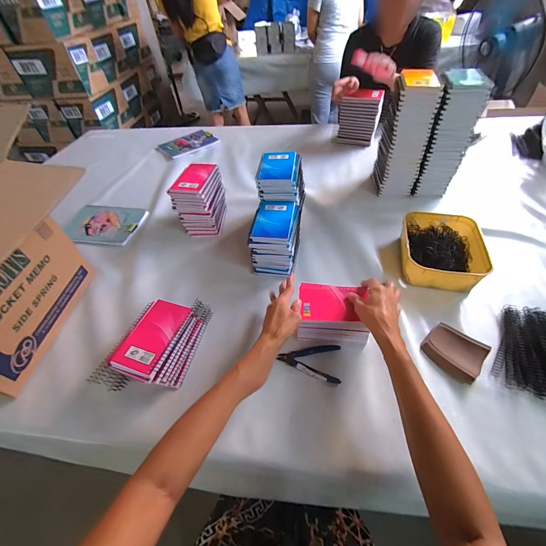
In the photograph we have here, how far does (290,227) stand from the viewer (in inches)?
23.02

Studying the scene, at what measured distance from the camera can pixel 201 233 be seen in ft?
2.503

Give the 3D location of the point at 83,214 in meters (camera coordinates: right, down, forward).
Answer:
(-0.594, -0.182, 0.842)

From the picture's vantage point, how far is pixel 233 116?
253.9 centimetres

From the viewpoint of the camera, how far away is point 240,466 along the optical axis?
0.421m

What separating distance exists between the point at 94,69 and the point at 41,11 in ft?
1.275

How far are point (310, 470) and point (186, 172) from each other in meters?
0.716

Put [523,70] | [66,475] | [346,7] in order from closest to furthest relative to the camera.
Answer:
1. [66,475]
2. [523,70]
3. [346,7]

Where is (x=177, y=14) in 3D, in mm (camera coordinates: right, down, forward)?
(-697, -1898, 1968)

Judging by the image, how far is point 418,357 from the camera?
481 millimetres

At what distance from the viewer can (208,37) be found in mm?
1897

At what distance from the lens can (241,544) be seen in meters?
0.420

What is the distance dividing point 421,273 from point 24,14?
2.778 m

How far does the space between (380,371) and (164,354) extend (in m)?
0.373

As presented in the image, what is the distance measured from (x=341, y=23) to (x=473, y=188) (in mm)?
1814

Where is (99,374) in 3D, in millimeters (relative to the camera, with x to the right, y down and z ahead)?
(-289, 169, 446)

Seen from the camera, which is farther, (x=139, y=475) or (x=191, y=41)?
(x=191, y=41)

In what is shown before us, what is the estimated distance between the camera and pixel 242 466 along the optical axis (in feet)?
1.377

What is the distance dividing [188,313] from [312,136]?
0.953 meters

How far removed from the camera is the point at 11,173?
47.1 centimetres

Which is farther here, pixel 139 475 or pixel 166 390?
pixel 166 390

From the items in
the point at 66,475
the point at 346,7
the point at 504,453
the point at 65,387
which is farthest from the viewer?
the point at 346,7
